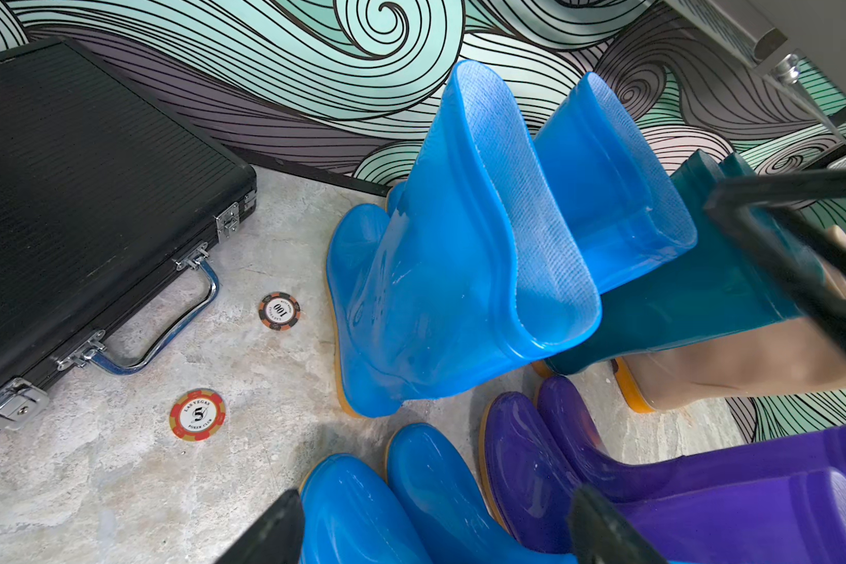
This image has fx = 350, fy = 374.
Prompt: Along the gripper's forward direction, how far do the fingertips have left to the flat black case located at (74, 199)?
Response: about 0.214m

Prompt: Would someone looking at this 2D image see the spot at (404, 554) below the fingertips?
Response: yes

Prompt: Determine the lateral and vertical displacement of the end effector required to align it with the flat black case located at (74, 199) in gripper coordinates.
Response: left: 0.285m, up: 0.032m

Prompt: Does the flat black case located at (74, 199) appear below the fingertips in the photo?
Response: no

